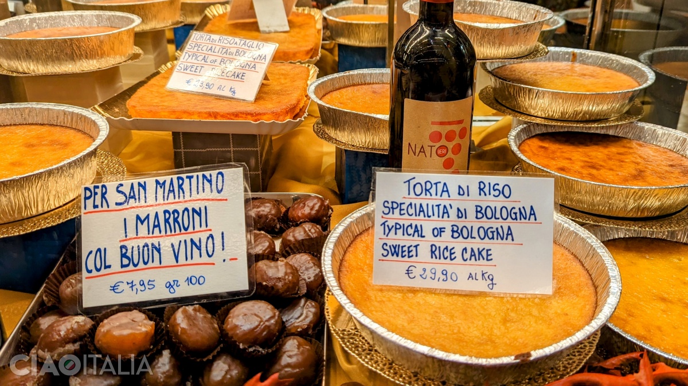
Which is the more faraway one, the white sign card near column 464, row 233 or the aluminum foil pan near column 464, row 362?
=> white sign card
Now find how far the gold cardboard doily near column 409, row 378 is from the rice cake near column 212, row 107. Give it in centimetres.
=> 45.4
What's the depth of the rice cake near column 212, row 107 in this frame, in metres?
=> 0.872
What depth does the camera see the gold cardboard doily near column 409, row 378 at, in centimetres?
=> 52.9
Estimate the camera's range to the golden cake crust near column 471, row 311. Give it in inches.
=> 22.5
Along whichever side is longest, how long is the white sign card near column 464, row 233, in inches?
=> 5.3
